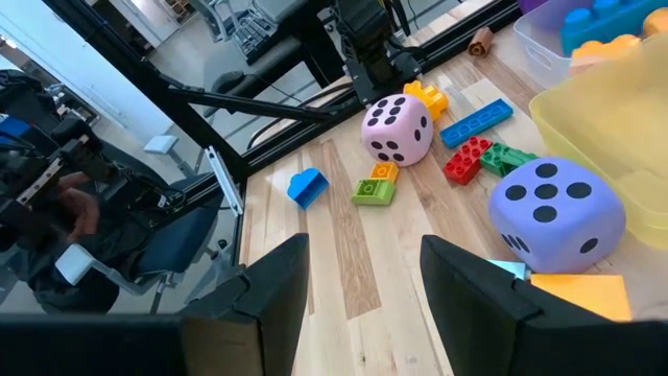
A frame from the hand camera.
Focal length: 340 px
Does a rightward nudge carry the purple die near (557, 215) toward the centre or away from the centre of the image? away from the centre
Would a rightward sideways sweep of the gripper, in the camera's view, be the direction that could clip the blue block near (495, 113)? yes
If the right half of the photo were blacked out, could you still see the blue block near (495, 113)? no
